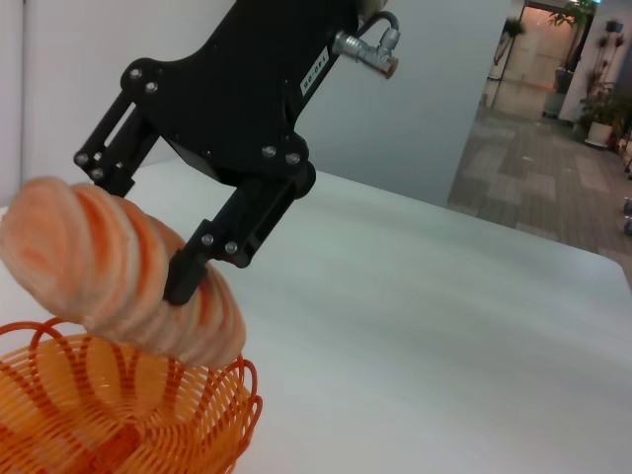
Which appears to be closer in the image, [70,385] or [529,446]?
[70,385]

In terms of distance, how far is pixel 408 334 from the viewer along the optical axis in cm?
47.2

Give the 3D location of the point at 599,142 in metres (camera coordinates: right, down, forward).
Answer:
(2.613, -0.877, 5.469)

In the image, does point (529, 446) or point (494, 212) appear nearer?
point (529, 446)

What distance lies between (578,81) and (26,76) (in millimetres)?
5693

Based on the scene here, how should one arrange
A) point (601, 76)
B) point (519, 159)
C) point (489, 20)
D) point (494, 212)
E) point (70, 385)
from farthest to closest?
point (601, 76)
point (519, 159)
point (494, 212)
point (489, 20)
point (70, 385)

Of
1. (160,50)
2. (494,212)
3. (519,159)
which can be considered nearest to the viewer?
(160,50)

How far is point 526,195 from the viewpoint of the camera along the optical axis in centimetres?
362.2

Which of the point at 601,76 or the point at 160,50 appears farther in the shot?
the point at 601,76

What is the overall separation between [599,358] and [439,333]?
13.6cm

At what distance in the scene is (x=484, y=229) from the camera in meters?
0.76

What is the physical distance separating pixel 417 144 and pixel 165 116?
718 millimetres

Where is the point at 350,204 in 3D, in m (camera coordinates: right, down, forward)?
(0.051, -0.044, 0.747)

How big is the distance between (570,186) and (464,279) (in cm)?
381.2

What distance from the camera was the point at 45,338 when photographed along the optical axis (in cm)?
31.7

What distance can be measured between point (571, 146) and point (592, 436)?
560.5 cm

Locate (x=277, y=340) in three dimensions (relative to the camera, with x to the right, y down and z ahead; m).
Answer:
(-0.022, 0.071, 0.425)

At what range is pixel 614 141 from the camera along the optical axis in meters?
5.40

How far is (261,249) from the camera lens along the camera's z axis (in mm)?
566

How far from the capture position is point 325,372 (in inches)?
15.75

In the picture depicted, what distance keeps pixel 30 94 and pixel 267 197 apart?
0.41 metres

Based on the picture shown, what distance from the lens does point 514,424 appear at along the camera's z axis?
39.0 cm

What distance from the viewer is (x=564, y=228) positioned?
313.6cm
